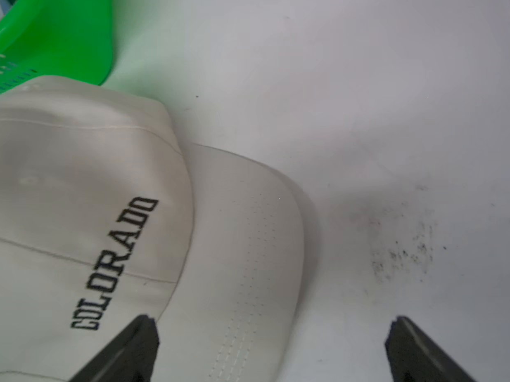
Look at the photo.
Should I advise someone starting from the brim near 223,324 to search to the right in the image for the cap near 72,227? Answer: no
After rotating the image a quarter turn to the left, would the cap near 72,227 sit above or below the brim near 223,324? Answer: below
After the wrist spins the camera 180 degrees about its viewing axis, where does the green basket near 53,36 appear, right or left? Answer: right
